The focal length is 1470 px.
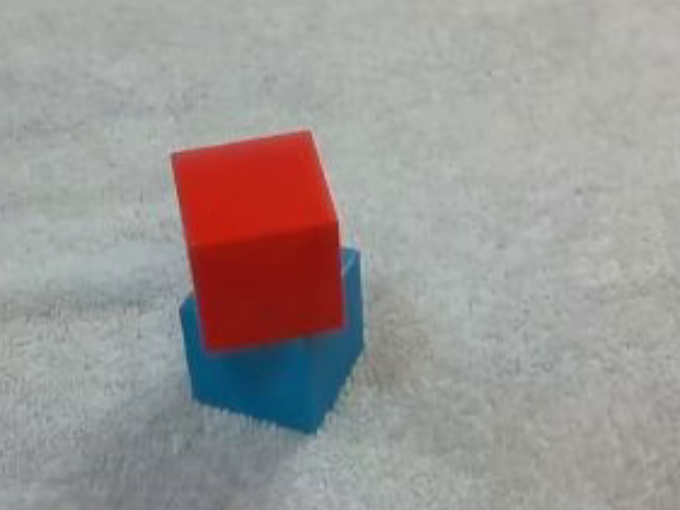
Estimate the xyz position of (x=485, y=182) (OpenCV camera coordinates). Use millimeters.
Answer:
(50, -25, 514)

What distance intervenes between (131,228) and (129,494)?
4.64 inches

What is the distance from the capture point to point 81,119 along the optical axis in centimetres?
55.0

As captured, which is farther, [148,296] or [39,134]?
[39,134]

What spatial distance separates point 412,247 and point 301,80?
4.11 inches

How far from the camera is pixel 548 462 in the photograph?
41.9 centimetres

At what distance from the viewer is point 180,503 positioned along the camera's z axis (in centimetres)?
41.0

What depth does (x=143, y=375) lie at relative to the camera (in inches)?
17.67

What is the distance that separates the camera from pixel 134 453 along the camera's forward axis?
16.72 inches

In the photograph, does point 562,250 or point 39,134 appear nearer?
point 562,250

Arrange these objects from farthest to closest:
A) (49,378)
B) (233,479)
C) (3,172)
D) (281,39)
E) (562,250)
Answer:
(281,39) → (3,172) → (562,250) → (49,378) → (233,479)

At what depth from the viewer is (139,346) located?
0.458 m

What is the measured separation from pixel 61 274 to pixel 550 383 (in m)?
0.164

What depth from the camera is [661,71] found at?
559mm

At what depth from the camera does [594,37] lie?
1.896ft

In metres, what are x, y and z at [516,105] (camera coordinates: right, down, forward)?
(0.064, -0.054, 0.548)

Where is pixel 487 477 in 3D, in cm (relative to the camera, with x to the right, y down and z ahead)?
(4.2, 6.3, 41.5)

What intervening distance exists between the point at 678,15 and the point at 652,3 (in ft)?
0.040

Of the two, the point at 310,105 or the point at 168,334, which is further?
the point at 310,105

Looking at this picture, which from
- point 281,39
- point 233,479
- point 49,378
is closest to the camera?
point 233,479

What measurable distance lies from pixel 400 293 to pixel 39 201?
134mm

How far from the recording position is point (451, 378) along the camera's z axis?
0.445 m

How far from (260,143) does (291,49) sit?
0.179 meters
